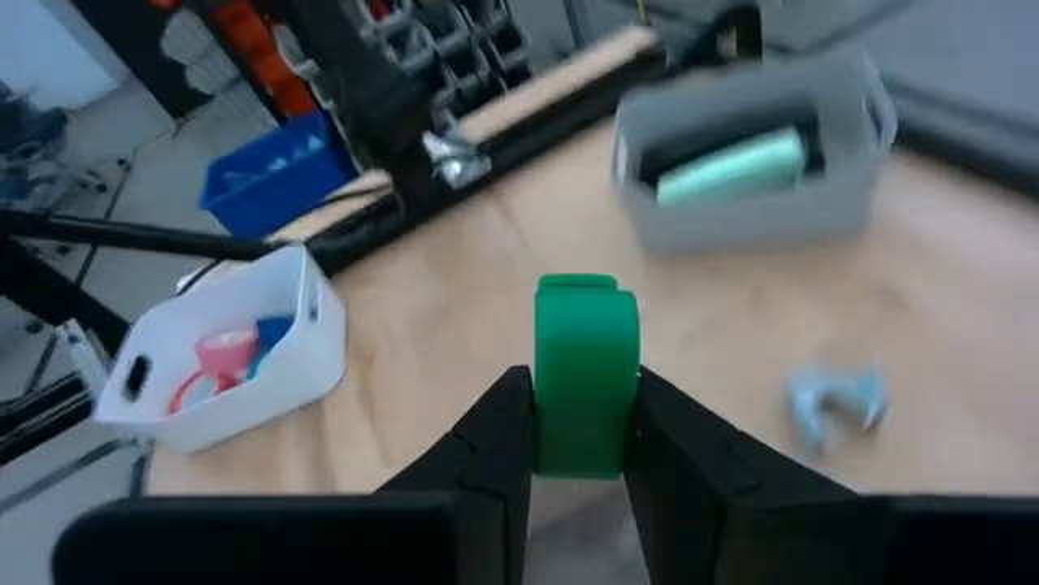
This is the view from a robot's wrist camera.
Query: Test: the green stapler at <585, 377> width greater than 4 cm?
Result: no
